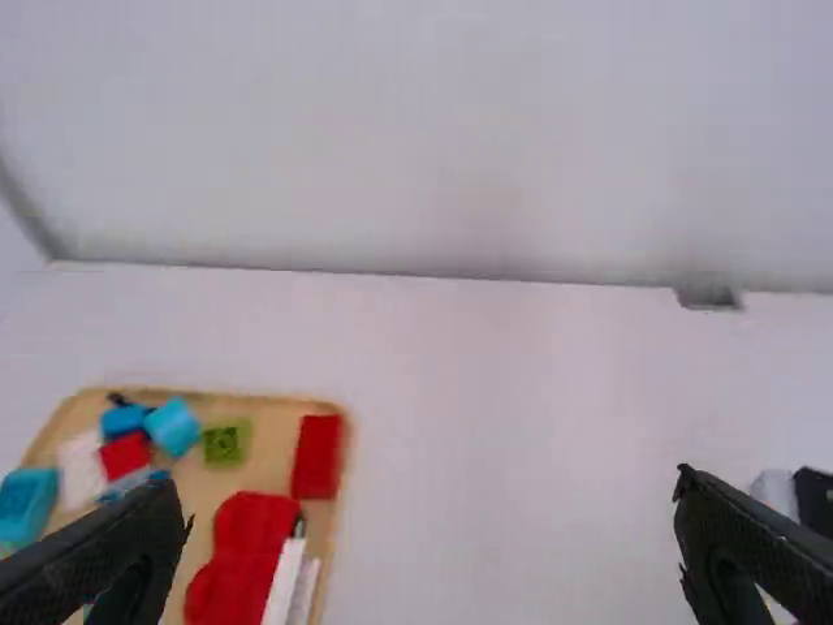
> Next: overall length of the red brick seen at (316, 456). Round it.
About 7 cm
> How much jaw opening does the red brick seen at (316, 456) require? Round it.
About 4 cm
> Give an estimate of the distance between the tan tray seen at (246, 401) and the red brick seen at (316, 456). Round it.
About 10 cm
